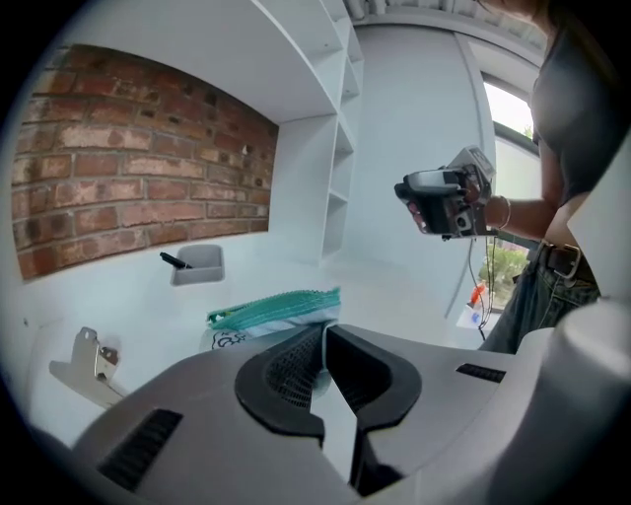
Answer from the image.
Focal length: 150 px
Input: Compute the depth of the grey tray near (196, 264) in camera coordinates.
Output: approximately 10.1 in
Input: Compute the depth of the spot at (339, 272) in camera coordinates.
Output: approximately 18.7 in
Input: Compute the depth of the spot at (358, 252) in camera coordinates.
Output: approximately 30.6 in
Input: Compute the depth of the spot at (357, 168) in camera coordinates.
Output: approximately 26.9 in
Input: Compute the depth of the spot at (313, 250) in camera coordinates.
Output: approximately 19.5 in
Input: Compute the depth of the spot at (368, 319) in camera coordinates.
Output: approximately 10.2 in
